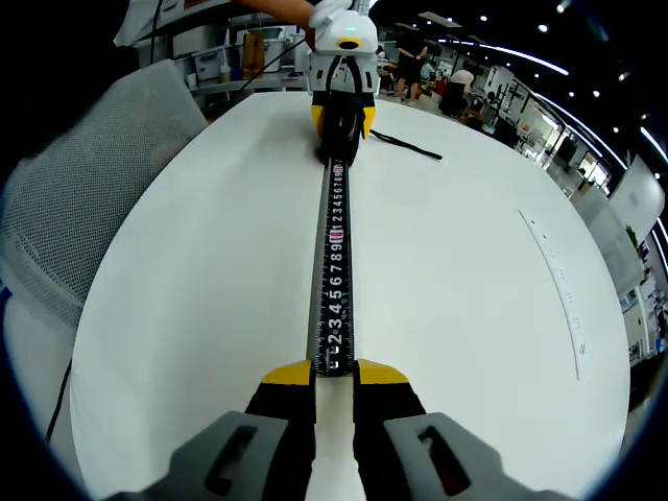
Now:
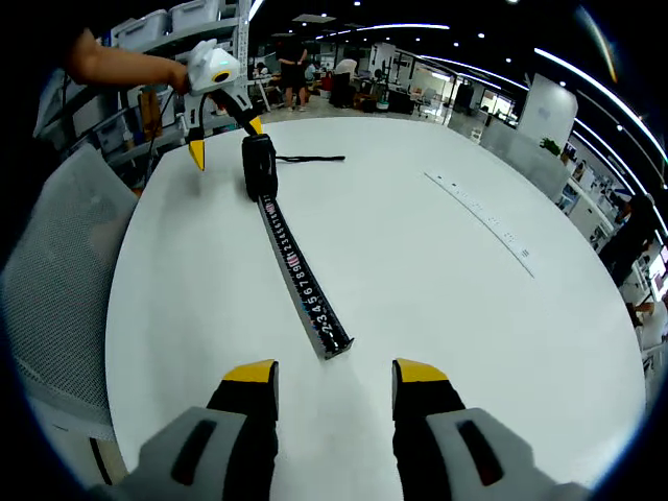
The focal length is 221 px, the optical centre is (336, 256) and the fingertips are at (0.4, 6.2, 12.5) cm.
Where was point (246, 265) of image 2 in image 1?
[281, 226]
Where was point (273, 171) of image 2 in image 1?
[356, 135]
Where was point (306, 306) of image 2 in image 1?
[324, 299]
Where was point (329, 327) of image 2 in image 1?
[338, 339]
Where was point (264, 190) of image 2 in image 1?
[339, 154]
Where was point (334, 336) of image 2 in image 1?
[339, 352]
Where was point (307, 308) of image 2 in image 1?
[324, 302]
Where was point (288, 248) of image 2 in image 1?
[337, 220]
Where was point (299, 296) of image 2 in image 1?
[321, 282]
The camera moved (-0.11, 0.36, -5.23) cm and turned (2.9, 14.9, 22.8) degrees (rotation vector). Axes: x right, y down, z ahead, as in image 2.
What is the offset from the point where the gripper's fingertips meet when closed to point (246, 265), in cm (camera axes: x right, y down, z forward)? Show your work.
Same point in image 1: (281, 226)
Lens distortion: too large to triangulate
Estimated depth ≈ 23.0 cm
Right of the camera ≈ -9.9 cm
Down from the camera ≈ 1.0 cm
Offset = (right, down, depth) - fingertips = (-9.9, 1.0, 23.0) - (0.4, 6.2, 12.5) = (-10.3, -5.2, 10.5) cm
If I closed now, would that point be between the fingertips? no
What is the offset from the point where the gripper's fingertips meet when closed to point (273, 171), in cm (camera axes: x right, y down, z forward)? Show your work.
Same point in image 1: (356, 135)
Lens distortion: too large to triangulate
Estimated depth ≈ 28.8 cm
Right of the camera ≈ -8.8 cm
Down from the camera ≈ -12.1 cm
Offset = (right, down, depth) - fingertips = (-8.8, -12.1, 28.8) - (0.4, 6.2, 12.5) = (-9.2, -18.3, 16.3) cm
If I closed now, would that point be between the fingertips? no
